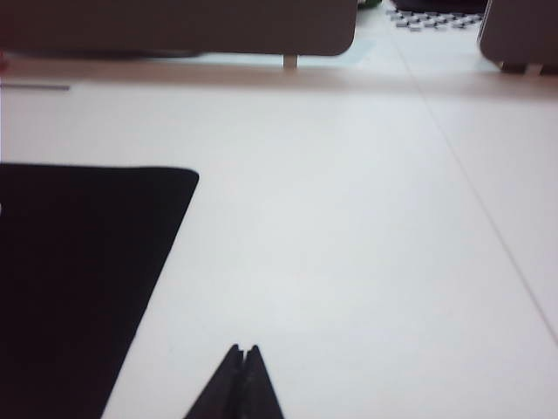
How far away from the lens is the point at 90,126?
492mm

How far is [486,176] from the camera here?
1.350ft

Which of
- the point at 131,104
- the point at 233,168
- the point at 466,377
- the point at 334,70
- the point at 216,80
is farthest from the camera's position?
the point at 334,70

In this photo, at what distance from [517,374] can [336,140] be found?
305 millimetres

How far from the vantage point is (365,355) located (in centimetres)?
24.6

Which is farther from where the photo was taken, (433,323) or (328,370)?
(433,323)

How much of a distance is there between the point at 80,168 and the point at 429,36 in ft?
2.466

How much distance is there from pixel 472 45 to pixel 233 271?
740mm

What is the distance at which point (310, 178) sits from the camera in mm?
406

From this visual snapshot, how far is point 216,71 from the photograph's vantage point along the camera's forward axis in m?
0.660

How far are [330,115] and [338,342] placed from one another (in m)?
0.346

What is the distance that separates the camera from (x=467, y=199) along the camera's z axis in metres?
0.380

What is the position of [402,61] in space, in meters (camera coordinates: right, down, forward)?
(0.211, -0.261, 0.710)

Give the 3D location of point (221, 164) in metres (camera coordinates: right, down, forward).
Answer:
(-0.068, -0.047, 0.426)

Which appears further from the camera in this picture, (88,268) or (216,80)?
(216,80)

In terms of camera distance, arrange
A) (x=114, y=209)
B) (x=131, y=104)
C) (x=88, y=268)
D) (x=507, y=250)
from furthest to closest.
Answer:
(x=131, y=104) > (x=114, y=209) > (x=507, y=250) > (x=88, y=268)

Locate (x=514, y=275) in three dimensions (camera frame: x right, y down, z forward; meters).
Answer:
(0.174, 0.051, 0.301)

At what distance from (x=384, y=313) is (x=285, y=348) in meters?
0.073

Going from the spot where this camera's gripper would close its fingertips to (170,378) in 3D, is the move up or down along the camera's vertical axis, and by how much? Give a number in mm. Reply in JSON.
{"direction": "down", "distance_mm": 62}

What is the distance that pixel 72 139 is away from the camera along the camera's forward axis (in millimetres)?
464

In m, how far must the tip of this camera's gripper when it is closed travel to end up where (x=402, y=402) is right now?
0.164

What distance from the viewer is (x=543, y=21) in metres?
0.601

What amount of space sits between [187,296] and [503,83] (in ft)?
1.967

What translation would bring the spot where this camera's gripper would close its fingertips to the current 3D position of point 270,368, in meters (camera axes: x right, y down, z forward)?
(0.001, 0.059, 0.142)

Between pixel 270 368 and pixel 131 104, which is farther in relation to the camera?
pixel 131 104

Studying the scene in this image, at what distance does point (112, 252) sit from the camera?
31.2 cm

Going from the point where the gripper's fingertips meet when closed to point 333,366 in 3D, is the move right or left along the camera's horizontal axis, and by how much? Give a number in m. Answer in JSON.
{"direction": "right", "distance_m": 0.039}
